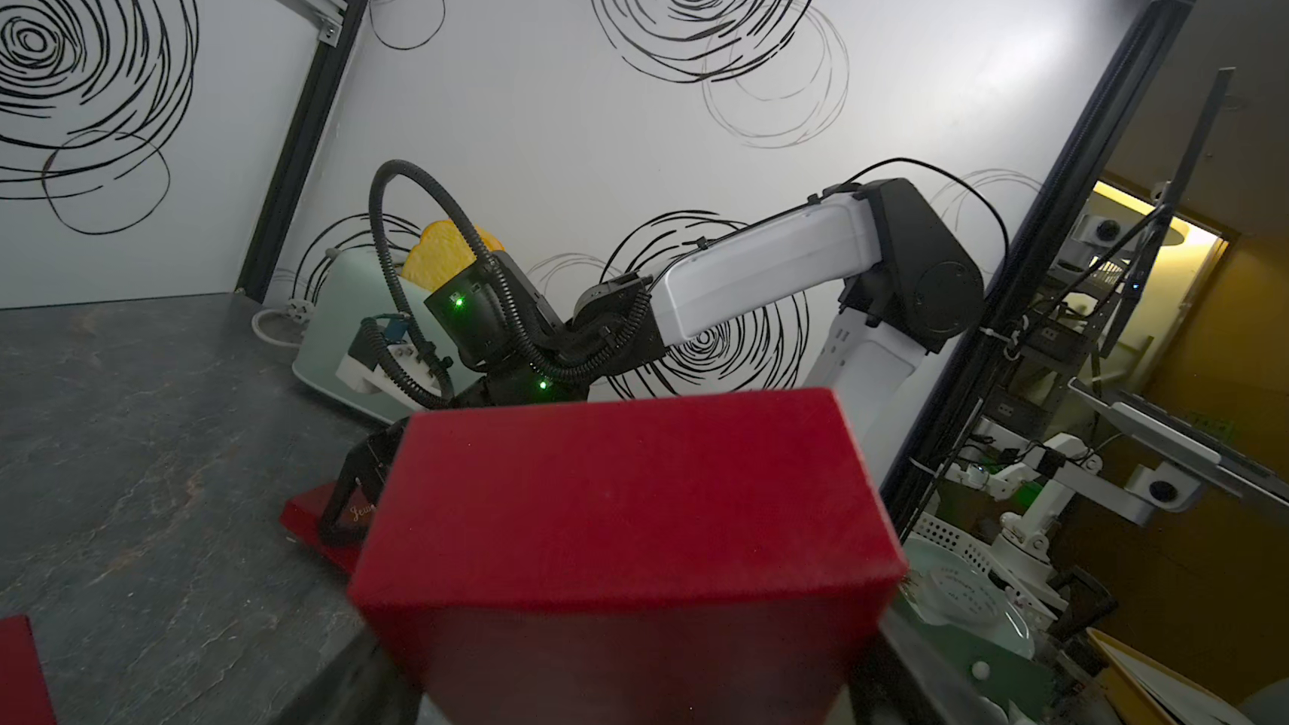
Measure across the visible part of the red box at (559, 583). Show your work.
True span ~ 7.2 cm
Edges: (351, 597), (904, 562)
Span in the image = sqrt((904 - 351)**2 + (597 - 562)**2) = 554 px
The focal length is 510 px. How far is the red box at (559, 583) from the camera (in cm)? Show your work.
Distance = focal length * true span / span in the image = 510 * 7.2 / 554 = 6.6 cm
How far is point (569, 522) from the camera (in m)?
0.070
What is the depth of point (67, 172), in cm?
52.5
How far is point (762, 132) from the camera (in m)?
0.703
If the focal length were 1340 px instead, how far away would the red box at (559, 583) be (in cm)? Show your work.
Distance = focal length * true span / span in the image = 1340 * 7.2 / 554 = 17.4 cm
